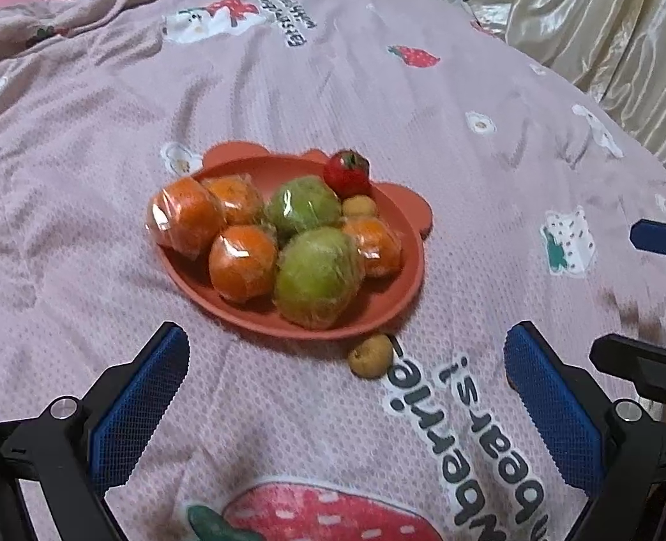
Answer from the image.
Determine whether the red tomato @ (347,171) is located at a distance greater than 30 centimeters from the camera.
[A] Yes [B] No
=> B
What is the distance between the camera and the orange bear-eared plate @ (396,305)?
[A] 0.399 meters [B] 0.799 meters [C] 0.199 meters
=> C
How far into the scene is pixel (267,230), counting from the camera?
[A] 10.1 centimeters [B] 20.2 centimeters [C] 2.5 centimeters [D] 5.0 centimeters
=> B
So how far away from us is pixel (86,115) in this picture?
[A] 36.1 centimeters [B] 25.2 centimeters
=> B
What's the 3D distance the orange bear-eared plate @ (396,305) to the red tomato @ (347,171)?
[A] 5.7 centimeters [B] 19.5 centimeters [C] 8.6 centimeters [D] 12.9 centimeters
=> C
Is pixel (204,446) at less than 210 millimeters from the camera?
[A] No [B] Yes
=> B
